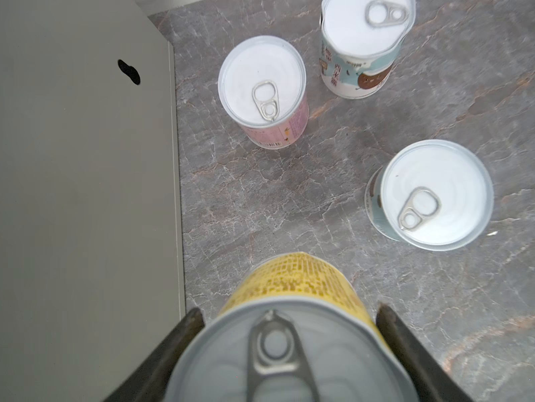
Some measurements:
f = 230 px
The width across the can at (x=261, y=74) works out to 73 millimetres.
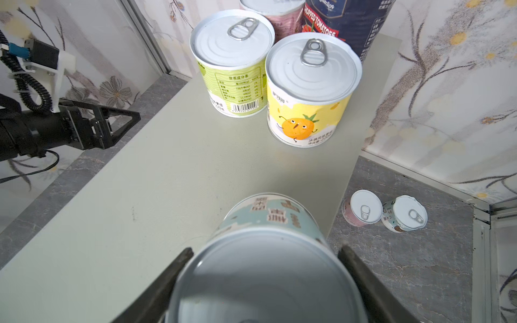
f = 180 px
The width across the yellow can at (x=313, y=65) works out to 64 millimetres.
